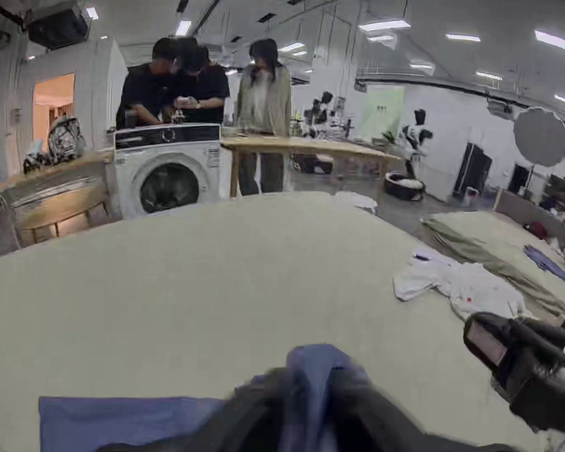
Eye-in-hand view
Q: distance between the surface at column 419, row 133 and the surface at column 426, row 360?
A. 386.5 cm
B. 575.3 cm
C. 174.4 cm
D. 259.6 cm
A
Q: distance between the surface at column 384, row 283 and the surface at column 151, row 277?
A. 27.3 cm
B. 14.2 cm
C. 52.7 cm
C
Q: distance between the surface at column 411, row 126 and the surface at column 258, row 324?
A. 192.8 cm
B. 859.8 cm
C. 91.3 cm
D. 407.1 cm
D
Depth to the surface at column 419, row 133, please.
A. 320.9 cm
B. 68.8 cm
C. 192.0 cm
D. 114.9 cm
A
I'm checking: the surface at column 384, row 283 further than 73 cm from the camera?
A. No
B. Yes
A
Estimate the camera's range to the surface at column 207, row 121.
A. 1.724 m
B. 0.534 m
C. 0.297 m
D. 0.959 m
A
